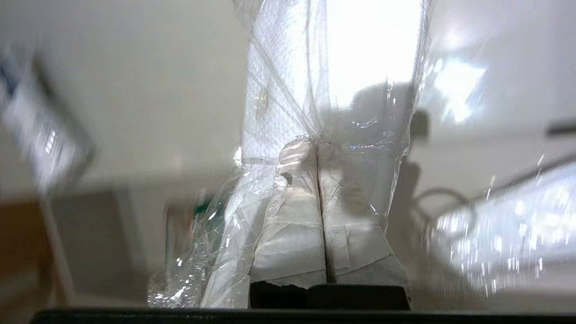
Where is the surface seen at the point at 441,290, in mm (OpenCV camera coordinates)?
(237, 197, 443)

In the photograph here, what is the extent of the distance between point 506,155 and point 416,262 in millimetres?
204

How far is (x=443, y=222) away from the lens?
1.417ft

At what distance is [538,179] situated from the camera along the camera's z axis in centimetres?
37.1

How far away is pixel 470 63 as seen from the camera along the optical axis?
38.1 cm

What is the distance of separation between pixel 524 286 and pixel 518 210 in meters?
0.099

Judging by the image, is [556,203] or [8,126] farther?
[8,126]

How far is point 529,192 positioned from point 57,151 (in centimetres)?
66.8

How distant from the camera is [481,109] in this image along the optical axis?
1.270 ft

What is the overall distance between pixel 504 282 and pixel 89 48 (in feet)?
2.070

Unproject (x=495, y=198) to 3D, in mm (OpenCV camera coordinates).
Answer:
(287, 49, 397)

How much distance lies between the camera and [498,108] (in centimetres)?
37.9

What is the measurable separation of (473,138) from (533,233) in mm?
141

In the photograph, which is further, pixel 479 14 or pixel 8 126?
pixel 8 126

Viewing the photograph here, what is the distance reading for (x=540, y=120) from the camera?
1.196ft

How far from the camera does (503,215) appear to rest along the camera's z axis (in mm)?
384

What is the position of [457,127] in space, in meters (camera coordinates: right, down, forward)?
(0.239, -0.051, 0.405)

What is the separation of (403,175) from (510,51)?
21.1 centimetres

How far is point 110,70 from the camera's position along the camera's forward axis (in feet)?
1.169

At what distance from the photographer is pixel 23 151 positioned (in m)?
0.471
